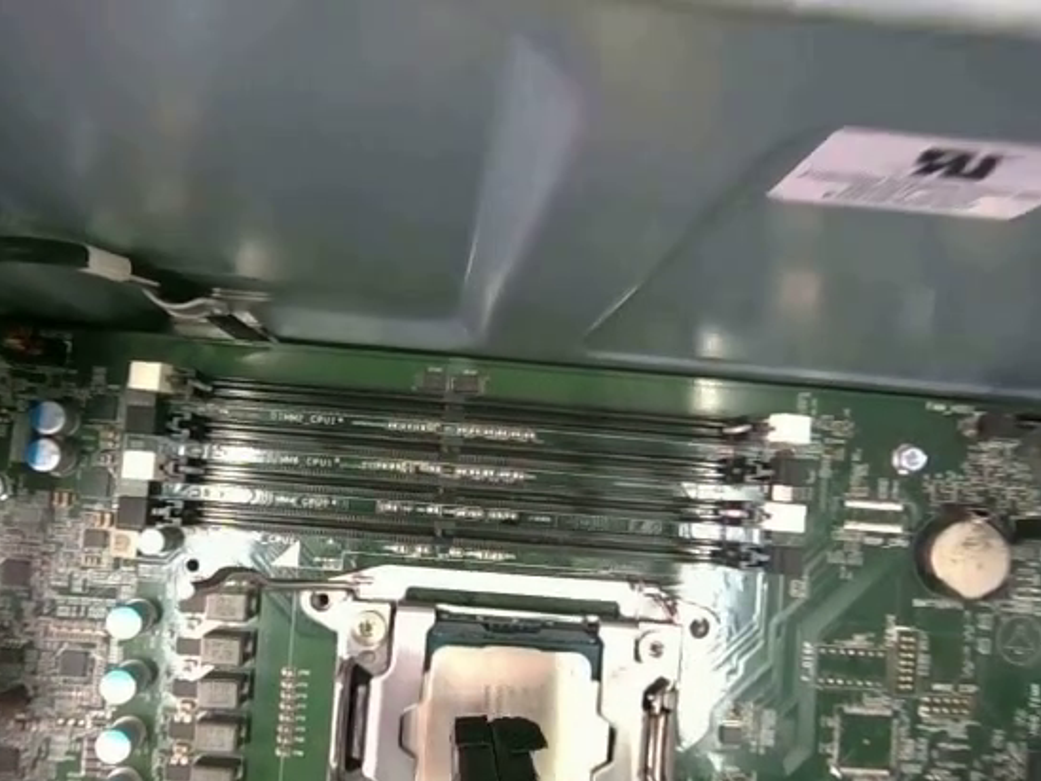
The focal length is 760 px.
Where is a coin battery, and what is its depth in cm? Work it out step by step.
Location: (960, 556)
Opposite edges: (914, 539), (1011, 566)
Apparent size = √((1011 − 914)² + (566 − 539)²) = 101 px
Real size ≈ 2.3 cm
Depth = focal length × real size ÷ apparent size = 760 × 2.3 ÷ 101 = 17.3 cm
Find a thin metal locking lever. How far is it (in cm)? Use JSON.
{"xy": [662, 706], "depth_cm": 18.0}
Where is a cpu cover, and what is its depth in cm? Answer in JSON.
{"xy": [374, 692], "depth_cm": 17.8}
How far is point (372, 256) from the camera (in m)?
0.134
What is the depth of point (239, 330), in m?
0.183
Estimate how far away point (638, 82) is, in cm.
6.9
